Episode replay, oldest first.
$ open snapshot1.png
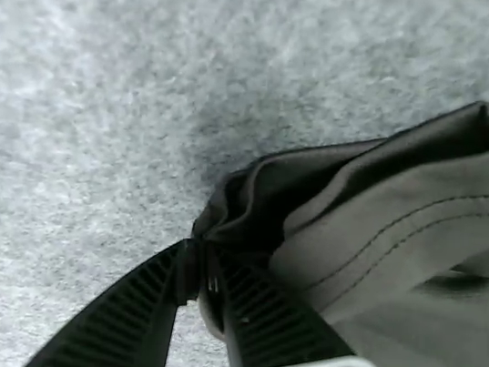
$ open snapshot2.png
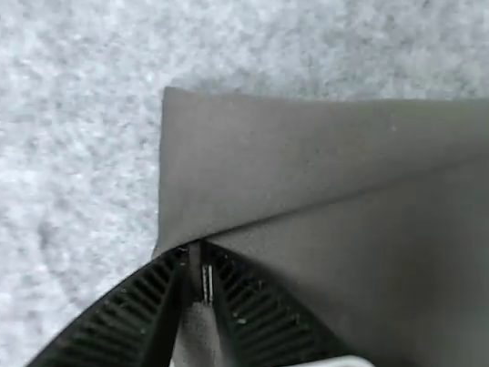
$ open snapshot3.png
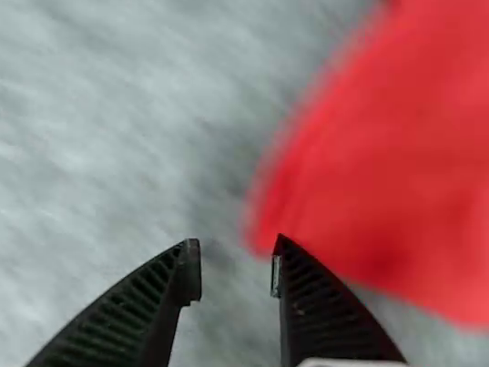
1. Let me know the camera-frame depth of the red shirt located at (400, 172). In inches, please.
5.2
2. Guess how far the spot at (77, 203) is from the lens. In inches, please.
5.1
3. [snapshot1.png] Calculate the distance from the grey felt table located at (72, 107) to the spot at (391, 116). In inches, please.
3.2
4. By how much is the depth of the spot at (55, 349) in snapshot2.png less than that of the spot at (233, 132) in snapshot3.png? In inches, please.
1.9
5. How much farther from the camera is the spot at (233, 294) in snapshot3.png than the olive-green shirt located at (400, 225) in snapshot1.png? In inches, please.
1.1
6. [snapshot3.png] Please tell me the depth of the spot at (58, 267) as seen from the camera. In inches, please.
5.3
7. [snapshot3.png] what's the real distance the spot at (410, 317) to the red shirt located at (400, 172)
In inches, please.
2.5
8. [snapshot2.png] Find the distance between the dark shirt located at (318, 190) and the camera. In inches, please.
5.0
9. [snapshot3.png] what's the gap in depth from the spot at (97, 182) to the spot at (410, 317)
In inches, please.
1.3
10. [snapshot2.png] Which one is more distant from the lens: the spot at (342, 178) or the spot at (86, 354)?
spot at (342, 178)
